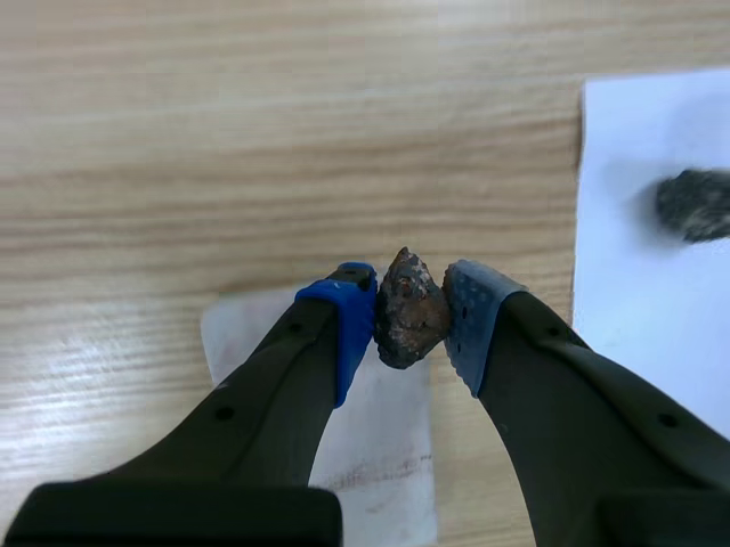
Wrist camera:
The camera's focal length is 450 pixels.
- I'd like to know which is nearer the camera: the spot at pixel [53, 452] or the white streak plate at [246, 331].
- The white streak plate at [246, 331].
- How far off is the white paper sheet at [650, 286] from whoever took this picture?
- 0.145 m.
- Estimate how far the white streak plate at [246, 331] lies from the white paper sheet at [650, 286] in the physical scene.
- 0.129 m.
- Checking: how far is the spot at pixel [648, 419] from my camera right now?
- 0.076 m.
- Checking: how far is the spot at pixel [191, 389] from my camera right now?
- 0.146 m.
